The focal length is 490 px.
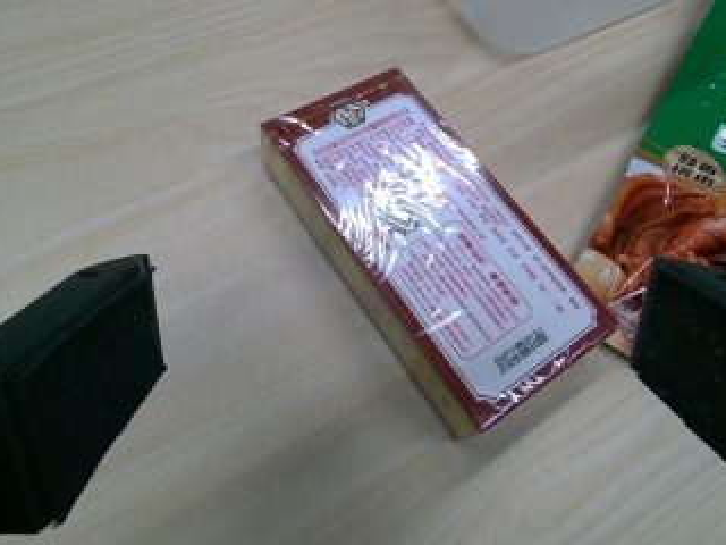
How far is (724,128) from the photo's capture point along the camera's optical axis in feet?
0.699

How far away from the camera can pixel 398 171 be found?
0.539ft

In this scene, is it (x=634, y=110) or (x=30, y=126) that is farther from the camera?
(x=634, y=110)

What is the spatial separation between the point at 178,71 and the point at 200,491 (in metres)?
0.160

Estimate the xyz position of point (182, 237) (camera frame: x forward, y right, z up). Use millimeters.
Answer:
(170, -63, 12)

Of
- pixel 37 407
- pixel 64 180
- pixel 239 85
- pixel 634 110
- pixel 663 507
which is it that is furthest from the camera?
pixel 634 110

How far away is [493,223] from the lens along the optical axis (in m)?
0.160

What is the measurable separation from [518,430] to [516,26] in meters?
0.185

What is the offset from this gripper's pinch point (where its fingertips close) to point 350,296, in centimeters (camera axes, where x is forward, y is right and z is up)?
(5.6, -1.4, -0.2)

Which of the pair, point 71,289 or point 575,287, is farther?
point 575,287

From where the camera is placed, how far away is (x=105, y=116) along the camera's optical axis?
18.7 cm

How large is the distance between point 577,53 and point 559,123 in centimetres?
4.7

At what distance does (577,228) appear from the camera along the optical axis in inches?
7.52

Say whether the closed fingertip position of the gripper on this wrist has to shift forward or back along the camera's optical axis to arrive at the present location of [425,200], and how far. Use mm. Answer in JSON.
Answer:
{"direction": "forward", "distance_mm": 48}

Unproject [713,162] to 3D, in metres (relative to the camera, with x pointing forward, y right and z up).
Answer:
(0.207, 0.148, 0.046)

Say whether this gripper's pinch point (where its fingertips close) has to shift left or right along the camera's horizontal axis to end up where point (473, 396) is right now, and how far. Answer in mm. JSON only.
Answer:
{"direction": "right", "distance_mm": 21}

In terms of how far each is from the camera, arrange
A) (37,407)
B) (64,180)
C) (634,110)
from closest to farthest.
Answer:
(37,407), (64,180), (634,110)

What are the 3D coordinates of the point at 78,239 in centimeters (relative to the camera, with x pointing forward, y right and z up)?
(16.6, -9.7, 1.1)

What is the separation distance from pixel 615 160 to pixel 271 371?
16.6 cm

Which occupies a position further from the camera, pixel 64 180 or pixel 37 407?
pixel 64 180

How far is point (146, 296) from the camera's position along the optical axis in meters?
0.085

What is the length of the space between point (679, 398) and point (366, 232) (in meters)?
0.094

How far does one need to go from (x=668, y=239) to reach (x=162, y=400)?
18.6 centimetres

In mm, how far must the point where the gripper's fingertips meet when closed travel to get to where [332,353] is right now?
55

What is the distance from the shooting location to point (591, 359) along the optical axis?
0.554 ft

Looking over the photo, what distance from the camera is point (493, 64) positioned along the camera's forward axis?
0.222 meters

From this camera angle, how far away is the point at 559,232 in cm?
18.9
